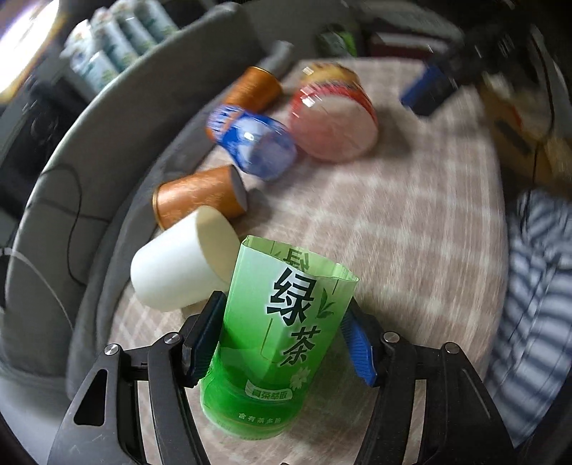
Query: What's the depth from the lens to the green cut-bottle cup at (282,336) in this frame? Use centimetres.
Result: About 7.8 centimetres.
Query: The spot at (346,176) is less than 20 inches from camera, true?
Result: Yes.
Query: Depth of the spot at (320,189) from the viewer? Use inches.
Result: About 8.2 inches.
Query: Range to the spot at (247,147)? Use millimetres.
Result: About 190 millimetres.
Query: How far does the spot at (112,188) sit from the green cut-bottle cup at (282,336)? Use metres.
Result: About 0.317 metres.
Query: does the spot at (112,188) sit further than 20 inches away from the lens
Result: No.
